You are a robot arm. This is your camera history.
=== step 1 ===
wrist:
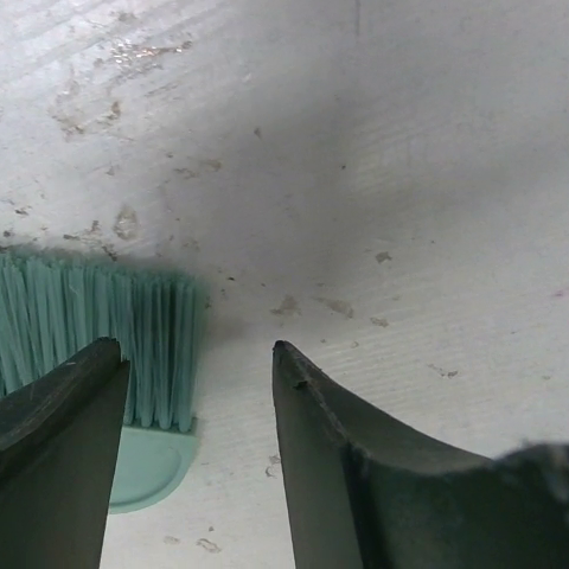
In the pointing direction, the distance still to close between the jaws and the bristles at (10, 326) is 1.5 centimetres.
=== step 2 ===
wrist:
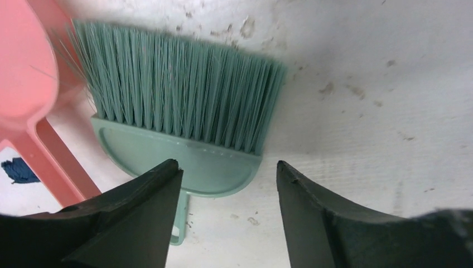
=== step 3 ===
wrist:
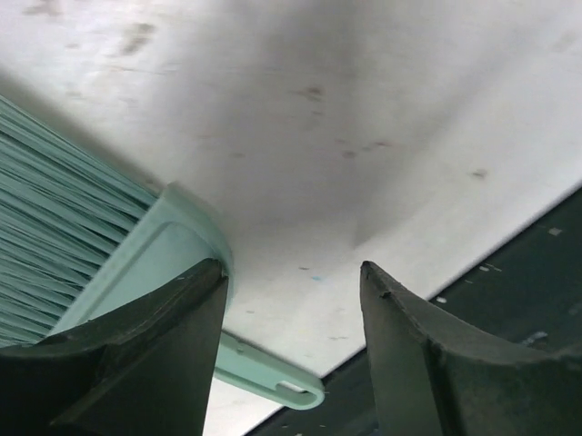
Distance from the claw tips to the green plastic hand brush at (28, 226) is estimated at 9.4 centimetres.
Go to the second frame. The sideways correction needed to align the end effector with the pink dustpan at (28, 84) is 14.2 centimetres to the left.
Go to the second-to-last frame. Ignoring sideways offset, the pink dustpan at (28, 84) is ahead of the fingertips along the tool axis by 5.3 centimetres.
